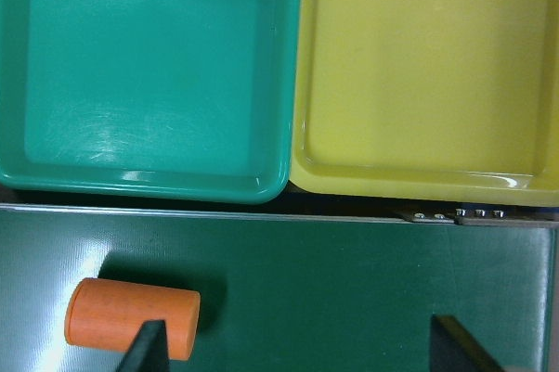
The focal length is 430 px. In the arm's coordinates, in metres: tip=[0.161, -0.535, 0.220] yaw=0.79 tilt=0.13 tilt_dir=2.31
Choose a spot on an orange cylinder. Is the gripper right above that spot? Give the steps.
Orange cylinder: at (108, 311)
Spot straight below the gripper: (280, 254)
Gap right in the picture ~ -0.116 m
Gap up in the picture ~ -0.031 m
Picture right, in the arm's axes = (cos(yaw), sin(yaw)) = (cos(0.79), sin(0.79)) = (0.704, 0.710)
Picture up, in the arm's axes = (-sin(yaw), cos(yaw)) = (-0.710, 0.704)
Move = gap right * picture right + gap up * picture up = -0.116 * (0.704, 0.710) + (-0.031) * (-0.710, 0.704) = (-0.060, -0.104) m
Target = tip + move = (0.161, -0.535) + (-0.060, -0.104) = (0.101, -0.639) m
Distance to move = sqrt((-0.060)**2 + (-0.104)**2) = 0.120 m
Lined up (within 0.02 m)? 0.120 >= 0.02, so no
